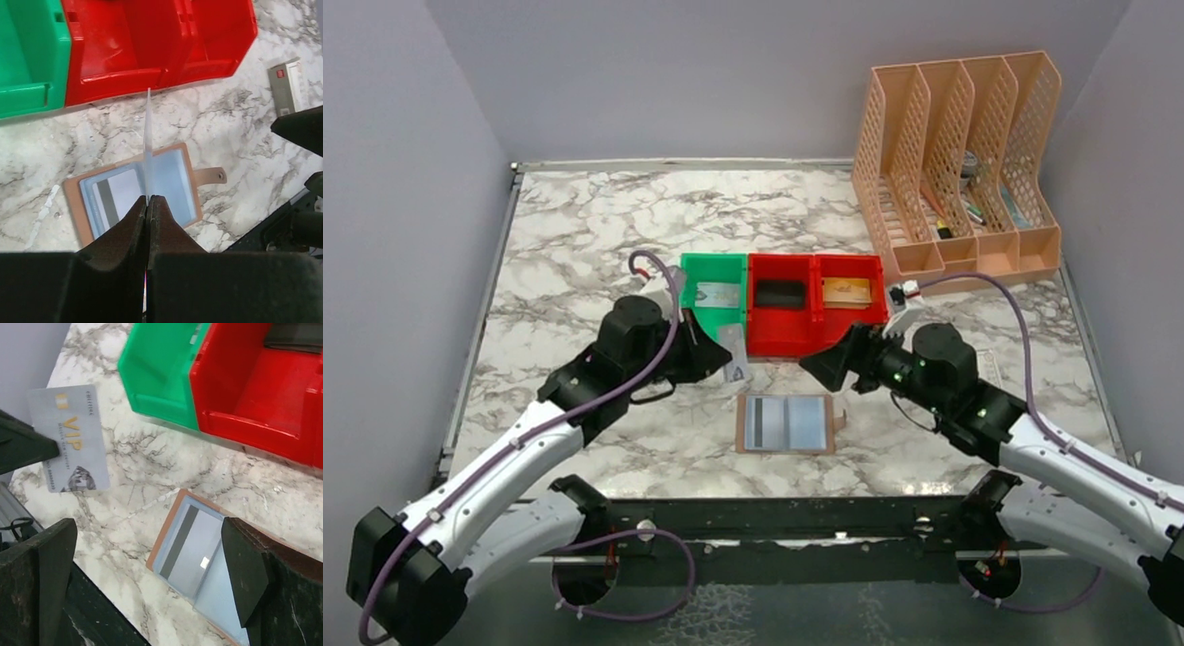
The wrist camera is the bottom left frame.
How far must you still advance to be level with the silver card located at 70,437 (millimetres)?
101
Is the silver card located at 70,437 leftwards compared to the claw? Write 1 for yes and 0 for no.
1
